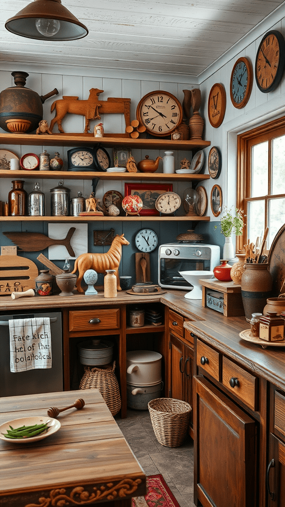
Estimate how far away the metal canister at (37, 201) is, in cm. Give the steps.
Edge pixels: (36, 182), (36, 215)
Real span ≈ 27.3 cm
Span in the image = 215 - 182 = 33 px
Focal length ≈ 430 px
Distance from the camera = focal length × real span / span in the image = 430 × 27.3 / 33 = 355.7 cm
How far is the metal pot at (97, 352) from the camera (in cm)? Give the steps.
Edge pixels: (78, 352), (113, 352)
Real span ≈ 26.4 cm
Span in the image = 113 - 78 = 35 px
Distance from the camera = focal length × real span / span in the image = 430 × 26.4 / 35 = 324.3 cm
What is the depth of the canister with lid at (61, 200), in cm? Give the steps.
Edge pixels: (60, 180), (60, 215)
Real span ≈ 29.1 cm
Span in the image = 215 - 180 = 35 px
Distance from the camera = focal length × real span / span in the image = 430 × 29.1 / 35 = 357.5 cm
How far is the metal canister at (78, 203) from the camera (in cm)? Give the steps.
Edge pixels: (77, 191), (77, 215)
Real span ≈ 19.9 cm
Span in the image = 215 - 191 = 24 px
Distance from the camera = focal length × real span / span in the image = 430 × 19.9 / 24 = 356.5 cm
